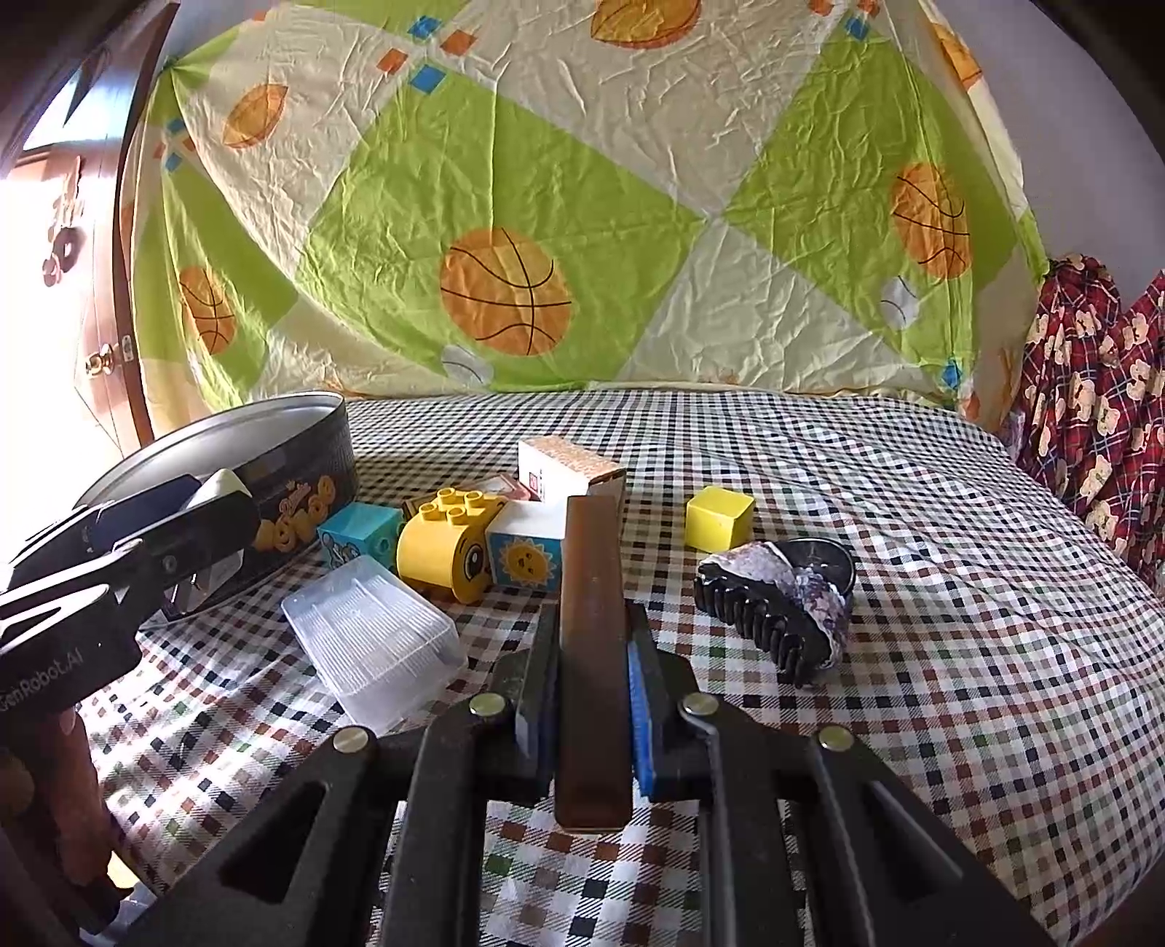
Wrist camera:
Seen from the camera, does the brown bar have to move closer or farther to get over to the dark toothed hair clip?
Farther.
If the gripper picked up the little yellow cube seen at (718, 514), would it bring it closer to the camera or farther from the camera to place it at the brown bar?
Closer.
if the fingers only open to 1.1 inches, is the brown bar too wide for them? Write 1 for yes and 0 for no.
0
